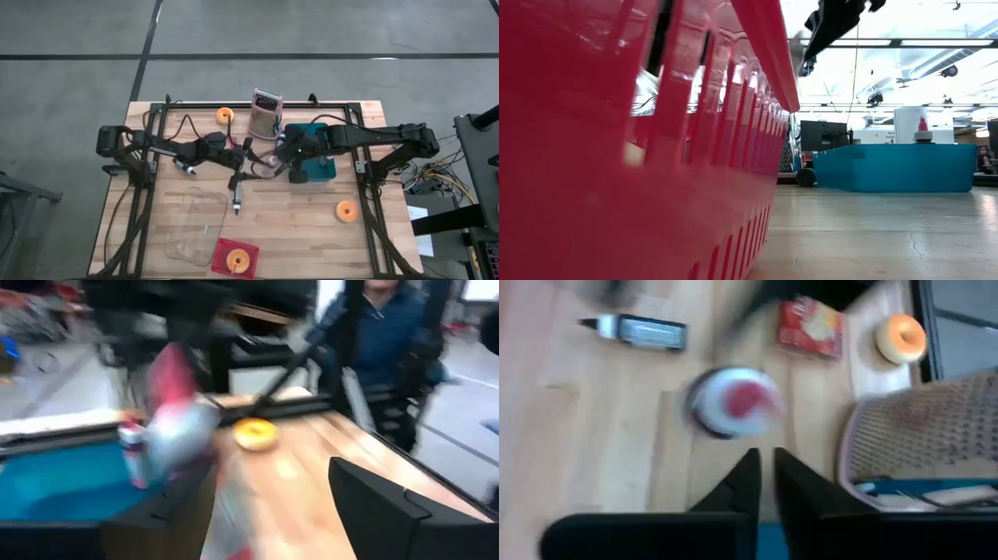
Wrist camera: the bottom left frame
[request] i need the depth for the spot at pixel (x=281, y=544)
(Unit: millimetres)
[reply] I'd say 301 millimetres.
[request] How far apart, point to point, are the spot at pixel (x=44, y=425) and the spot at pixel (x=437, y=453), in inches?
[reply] Around 86.9 inches, point to point.
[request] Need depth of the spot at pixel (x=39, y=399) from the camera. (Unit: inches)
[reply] I'd estimate 106.6 inches.
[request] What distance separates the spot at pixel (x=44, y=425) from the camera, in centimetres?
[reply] The camera is 55.0 centimetres from the spot at pixel (x=44, y=425).
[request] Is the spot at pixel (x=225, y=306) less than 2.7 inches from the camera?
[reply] no
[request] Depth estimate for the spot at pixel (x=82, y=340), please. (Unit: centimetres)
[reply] It's 477.3 centimetres away.
